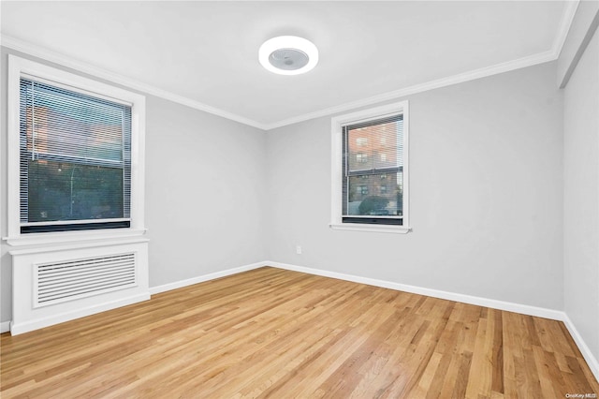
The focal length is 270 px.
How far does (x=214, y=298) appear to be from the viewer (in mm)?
3471

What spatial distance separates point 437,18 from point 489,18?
430 mm

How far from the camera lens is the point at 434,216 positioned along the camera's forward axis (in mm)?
3488

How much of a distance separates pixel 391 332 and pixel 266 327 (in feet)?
3.87

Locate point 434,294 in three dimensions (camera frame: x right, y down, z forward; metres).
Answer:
(1.71, 1.20, 3.45)

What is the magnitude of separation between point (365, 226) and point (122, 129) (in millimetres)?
3552

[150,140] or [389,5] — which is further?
[150,140]

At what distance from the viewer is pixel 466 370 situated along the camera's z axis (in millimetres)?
1936

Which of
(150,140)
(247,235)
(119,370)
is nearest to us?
(119,370)

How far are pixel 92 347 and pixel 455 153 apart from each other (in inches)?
165

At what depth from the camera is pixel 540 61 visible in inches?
112

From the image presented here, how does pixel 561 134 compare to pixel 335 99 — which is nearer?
pixel 561 134

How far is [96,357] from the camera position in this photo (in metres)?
2.12

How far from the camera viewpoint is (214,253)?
4.40 meters

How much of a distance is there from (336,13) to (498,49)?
1753 millimetres

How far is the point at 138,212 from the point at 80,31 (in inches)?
78.0

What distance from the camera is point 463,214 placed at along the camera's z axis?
328 cm

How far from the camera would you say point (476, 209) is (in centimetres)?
319

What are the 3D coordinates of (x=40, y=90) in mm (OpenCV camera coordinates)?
(-2693, -1135, 2844)

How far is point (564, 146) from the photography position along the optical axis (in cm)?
270

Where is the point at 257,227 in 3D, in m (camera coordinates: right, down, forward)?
(-0.79, 0.52, 5.16)

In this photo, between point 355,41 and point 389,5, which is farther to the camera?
point 355,41

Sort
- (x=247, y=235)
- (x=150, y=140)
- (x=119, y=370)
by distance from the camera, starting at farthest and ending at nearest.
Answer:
1. (x=247, y=235)
2. (x=150, y=140)
3. (x=119, y=370)
